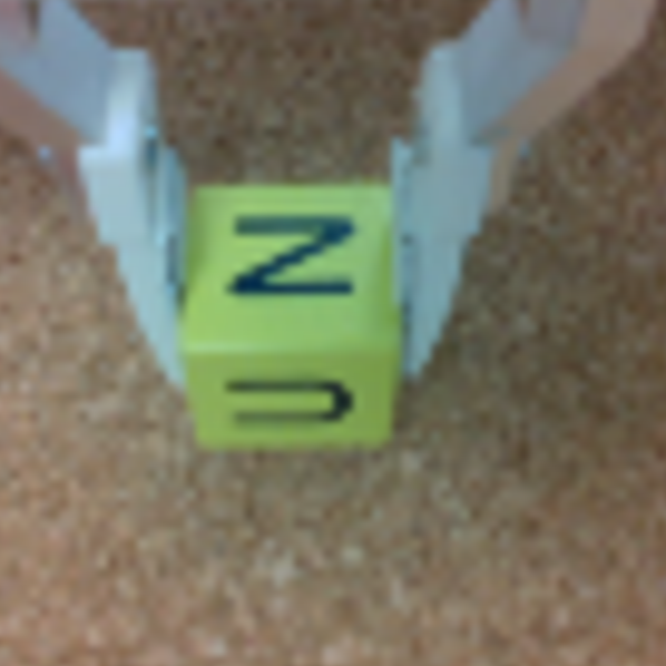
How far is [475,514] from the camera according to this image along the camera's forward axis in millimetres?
199

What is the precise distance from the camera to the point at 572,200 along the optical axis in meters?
0.224

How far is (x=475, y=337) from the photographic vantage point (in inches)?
8.38

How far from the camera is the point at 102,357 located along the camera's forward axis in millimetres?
217

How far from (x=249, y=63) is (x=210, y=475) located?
0.101m

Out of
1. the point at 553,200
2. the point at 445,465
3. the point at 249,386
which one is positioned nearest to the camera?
the point at 249,386

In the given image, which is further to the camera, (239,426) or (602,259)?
(602,259)

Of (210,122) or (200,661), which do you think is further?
(210,122)

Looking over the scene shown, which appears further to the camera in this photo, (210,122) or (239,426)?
(210,122)

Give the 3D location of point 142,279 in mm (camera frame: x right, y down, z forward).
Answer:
(-31, -9, 166)

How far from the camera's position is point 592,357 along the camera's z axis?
209 millimetres

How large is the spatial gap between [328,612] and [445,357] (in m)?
0.056

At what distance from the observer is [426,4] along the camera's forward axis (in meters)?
0.248

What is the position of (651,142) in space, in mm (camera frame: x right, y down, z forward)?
(70, -42, 228)

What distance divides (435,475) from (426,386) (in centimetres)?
1.8

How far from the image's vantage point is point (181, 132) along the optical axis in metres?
0.239

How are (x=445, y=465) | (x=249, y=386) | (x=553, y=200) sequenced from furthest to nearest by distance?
(x=553, y=200)
(x=445, y=465)
(x=249, y=386)

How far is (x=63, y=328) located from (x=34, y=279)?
0.014 metres

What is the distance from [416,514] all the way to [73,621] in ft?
0.224

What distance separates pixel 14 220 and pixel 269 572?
0.326 ft

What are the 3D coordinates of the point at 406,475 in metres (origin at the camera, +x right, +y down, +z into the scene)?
(0.014, 0.028, 0.203)

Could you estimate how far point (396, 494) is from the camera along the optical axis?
0.660 feet

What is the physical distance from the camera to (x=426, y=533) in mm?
198
